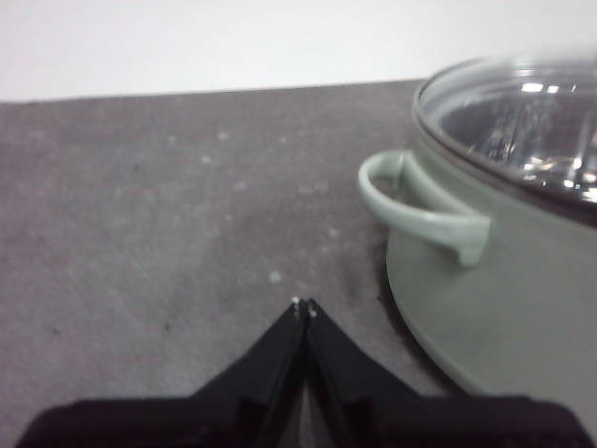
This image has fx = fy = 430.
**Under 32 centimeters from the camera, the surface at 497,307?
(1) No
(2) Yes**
2

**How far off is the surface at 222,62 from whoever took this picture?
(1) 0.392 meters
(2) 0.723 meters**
2

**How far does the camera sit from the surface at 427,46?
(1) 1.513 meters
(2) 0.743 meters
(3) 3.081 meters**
2

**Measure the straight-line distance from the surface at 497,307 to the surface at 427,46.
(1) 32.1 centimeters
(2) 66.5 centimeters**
2

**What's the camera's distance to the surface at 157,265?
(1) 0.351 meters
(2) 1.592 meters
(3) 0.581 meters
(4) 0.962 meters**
1

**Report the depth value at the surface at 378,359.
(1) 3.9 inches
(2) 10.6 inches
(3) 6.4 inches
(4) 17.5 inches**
2

